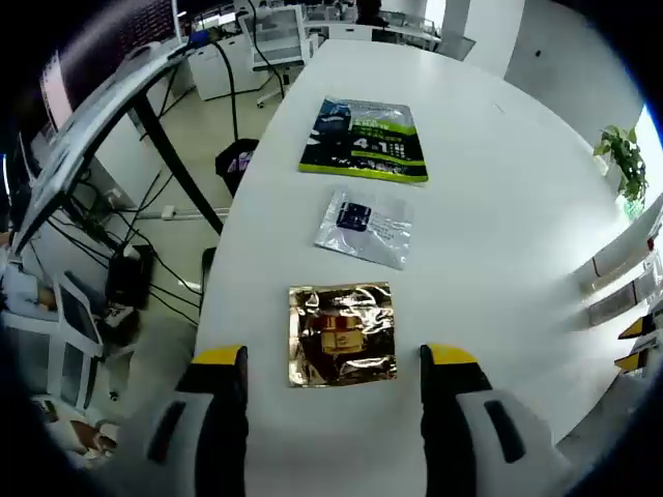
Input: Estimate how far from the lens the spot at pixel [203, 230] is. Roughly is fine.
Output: 1.05m.
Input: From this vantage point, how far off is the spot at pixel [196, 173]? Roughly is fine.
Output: 1.29m.
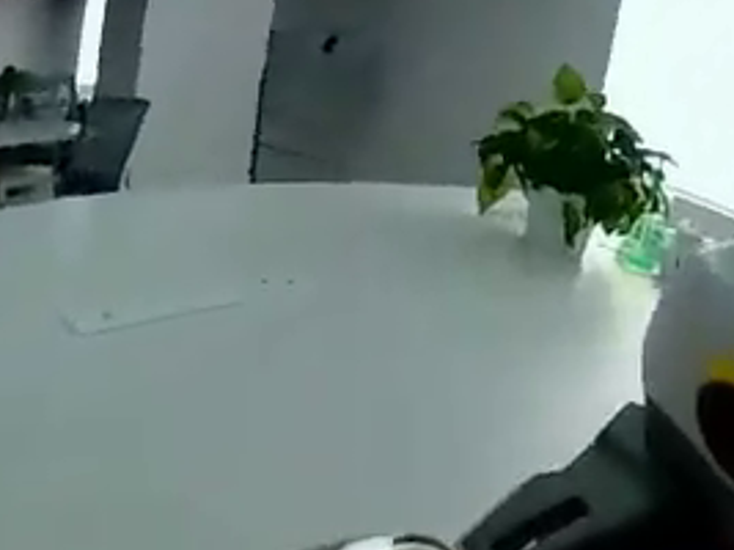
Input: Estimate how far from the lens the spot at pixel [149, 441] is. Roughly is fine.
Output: 0.36m.
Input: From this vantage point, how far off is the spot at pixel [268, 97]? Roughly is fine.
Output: 4.04m.
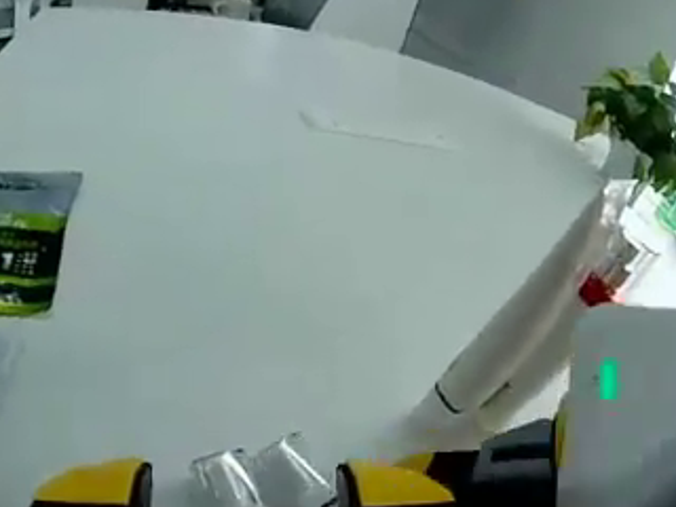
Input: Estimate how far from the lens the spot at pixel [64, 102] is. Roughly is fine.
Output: 0.42m.
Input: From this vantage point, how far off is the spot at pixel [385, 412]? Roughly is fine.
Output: 0.27m.
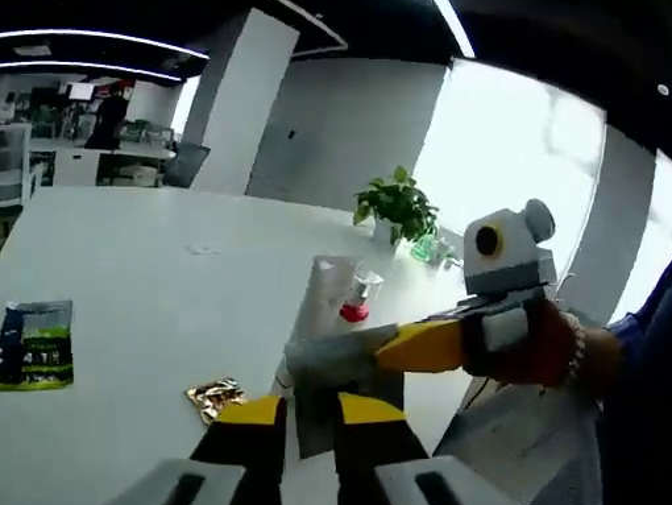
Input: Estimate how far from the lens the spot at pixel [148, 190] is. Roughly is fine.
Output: 0.87m.
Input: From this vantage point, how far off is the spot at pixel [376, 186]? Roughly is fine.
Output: 1.29m.
